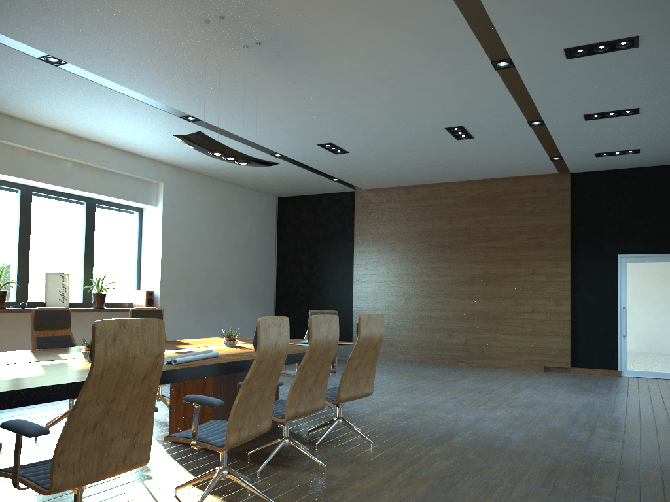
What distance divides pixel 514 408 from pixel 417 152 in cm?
457

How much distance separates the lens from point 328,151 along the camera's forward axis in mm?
9611

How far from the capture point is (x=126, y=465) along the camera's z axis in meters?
2.74

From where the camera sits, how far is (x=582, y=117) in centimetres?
767

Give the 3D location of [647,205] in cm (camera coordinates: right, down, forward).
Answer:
(550, -127, 1020)

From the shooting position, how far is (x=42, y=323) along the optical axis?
17.2 ft

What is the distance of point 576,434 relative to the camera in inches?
217

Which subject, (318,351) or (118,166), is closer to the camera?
(318,351)

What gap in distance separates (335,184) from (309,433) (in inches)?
304

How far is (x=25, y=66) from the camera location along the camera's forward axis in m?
6.29

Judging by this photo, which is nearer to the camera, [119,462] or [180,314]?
[119,462]

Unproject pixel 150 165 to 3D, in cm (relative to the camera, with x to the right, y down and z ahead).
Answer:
(-328, -200, 1031)

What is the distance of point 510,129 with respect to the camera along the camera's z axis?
8.20m

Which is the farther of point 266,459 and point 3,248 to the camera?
point 3,248

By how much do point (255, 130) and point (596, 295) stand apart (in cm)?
672

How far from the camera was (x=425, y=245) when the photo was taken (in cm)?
1198

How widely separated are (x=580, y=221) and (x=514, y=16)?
654 centimetres

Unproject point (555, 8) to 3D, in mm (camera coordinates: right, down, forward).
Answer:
(1851, -2264, 4874)

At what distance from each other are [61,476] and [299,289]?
1103 cm

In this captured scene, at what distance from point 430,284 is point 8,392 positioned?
9.94m

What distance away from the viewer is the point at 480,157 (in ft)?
32.2

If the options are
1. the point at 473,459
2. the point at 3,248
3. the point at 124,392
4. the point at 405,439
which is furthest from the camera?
the point at 3,248

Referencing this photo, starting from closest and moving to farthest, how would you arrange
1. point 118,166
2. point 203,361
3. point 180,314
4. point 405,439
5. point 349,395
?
1. point 203,361
2. point 349,395
3. point 405,439
4. point 118,166
5. point 180,314
